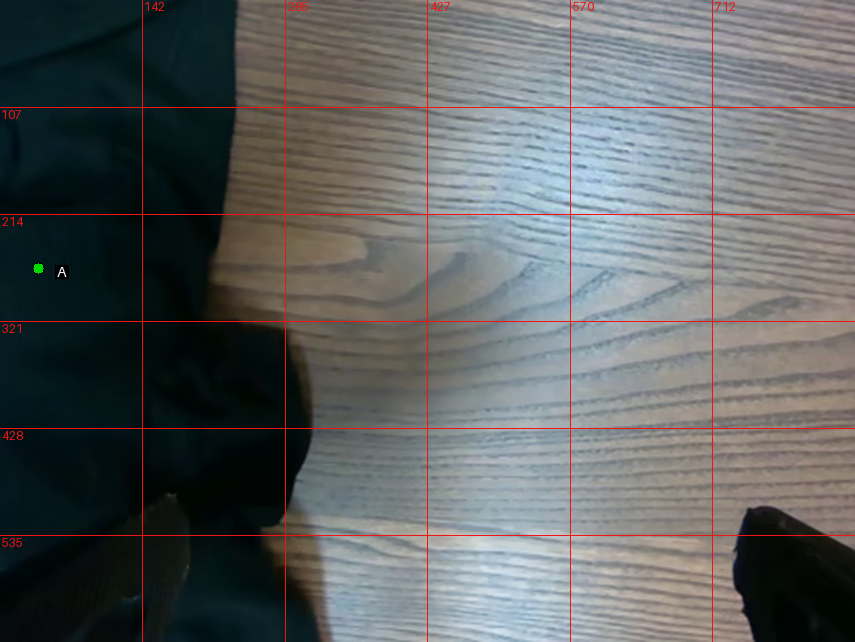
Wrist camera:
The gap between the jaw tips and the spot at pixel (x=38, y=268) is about 19cm.
